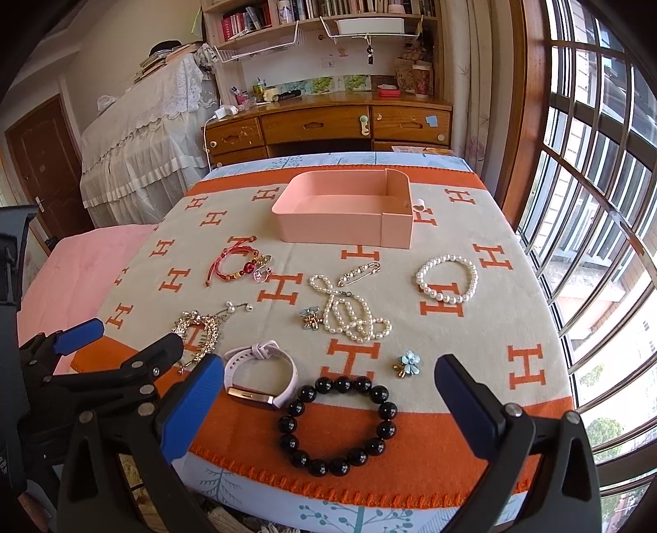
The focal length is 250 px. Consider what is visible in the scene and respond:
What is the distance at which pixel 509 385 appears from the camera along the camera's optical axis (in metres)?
0.170

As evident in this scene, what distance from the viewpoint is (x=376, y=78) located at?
1085 mm

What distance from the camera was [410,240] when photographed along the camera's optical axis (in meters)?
0.289

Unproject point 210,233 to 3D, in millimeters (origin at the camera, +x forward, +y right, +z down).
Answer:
(383, -200, -84)

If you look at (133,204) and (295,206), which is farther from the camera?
(133,204)

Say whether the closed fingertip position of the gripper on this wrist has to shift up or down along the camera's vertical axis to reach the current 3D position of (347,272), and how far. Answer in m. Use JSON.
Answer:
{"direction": "up", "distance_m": 0.048}

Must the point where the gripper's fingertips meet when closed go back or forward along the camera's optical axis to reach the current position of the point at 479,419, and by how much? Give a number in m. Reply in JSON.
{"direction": "back", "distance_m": 0.064}

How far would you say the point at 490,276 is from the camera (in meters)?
0.254

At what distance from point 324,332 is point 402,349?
7.5 centimetres

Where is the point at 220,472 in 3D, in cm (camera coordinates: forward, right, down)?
(15.0, -9.1, 15.8)

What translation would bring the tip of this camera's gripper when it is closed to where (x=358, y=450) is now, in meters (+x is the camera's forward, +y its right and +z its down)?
(0.023, 0.020, 0.085)

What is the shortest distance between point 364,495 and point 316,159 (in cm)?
60.5

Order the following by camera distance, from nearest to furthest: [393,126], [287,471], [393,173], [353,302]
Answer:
[287,471] < [353,302] < [393,173] < [393,126]

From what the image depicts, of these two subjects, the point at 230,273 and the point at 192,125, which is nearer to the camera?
the point at 230,273

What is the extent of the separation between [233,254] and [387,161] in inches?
14.94

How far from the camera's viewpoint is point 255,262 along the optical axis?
311 millimetres

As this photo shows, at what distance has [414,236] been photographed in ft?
1.029

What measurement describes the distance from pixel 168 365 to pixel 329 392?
13.0 centimetres

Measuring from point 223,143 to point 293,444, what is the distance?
4.300 ft

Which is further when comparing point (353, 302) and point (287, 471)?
point (353, 302)

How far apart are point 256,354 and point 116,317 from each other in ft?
0.891

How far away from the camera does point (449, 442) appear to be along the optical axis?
0.152 meters

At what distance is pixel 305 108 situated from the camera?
0.884m

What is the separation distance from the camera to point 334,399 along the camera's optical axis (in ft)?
0.630

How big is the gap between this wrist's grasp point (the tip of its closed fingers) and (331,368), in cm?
9.1

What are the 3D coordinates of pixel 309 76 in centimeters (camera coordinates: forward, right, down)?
(114.4, -12.0, -125.5)

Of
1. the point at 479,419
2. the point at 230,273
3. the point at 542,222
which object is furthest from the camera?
the point at 542,222
